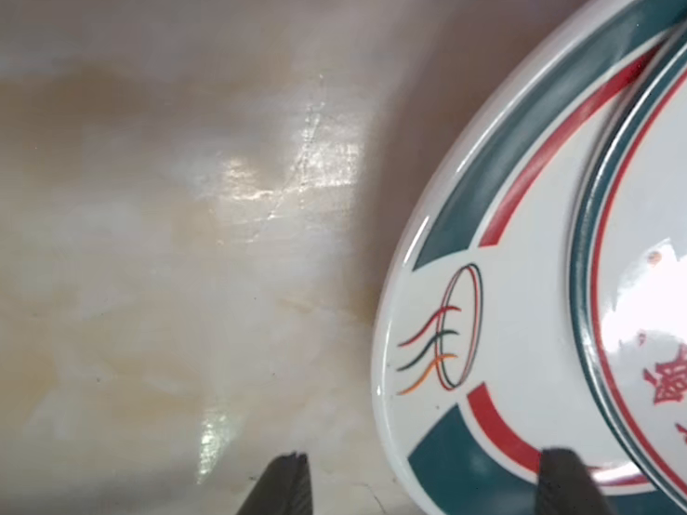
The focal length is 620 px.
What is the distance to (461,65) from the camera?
11.4cm

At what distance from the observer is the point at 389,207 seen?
0.132 meters

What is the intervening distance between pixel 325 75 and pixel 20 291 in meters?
0.072

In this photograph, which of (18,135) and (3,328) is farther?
(3,328)

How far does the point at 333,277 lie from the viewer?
0.464 feet

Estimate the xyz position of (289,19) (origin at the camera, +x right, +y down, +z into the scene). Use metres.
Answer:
(-0.009, -0.039, 0.105)

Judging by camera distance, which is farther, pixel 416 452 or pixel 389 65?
pixel 416 452

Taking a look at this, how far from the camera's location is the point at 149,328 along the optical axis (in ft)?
0.469

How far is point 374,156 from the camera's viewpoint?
0.407 ft

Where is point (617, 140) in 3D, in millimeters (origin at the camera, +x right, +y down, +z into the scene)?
(51, -20, 109)

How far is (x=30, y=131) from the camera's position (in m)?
0.113

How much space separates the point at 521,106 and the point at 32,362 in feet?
0.366

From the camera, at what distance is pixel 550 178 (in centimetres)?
11.9

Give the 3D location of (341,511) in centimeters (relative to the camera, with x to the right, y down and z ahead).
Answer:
(0.1, 6.6, 19.4)

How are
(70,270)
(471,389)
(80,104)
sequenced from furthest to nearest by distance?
(471,389) > (70,270) > (80,104)

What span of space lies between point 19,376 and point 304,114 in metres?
0.081

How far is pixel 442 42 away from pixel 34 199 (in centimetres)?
7.9

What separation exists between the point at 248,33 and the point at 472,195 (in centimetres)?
4.9

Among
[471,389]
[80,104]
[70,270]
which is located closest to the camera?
[80,104]

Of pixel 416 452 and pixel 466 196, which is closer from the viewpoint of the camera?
pixel 466 196

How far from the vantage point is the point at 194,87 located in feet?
0.365

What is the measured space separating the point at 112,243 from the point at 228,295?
0.026 meters

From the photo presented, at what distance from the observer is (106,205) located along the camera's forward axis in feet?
0.406
